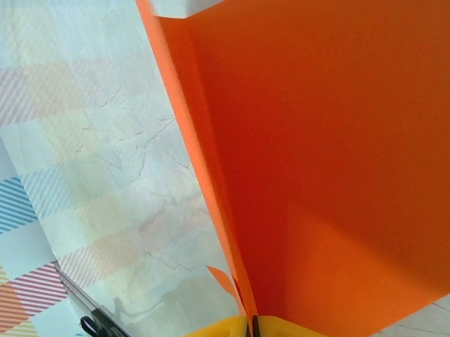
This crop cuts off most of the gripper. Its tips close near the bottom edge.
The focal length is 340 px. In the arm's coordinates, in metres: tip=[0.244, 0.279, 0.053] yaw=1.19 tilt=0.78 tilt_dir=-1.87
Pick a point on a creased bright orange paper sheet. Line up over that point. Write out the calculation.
Creased bright orange paper sheet: at (322, 111)
Where the gripper would land: (316, 278)
Gap right in the image ≈ -0.005 m
Gap up in the image ≈ 0.054 m
Image right, in the arm's axes = (cos(yaw), sin(yaw)) = (cos(1.19), sin(1.19)) = (0.372, 0.928)
Image up, in the arm's axes = (-sin(yaw), cos(yaw)) = (-0.928, 0.372)
Move = gap right × image right + gap up × image up = -0.005 × (0.372, 0.928) + 0.054 × (-0.928, 0.372) = (-0.052, 0.015) m
Target = tip + move = (0.244, 0.279) + (-0.052, 0.015) = (0.192, 0.294) m
Distance to move = √((-0.052)² + 0.015²) = 0.054 m
Lined up already (within 0.02 m)? 0.054 ≥ 0.02, so no
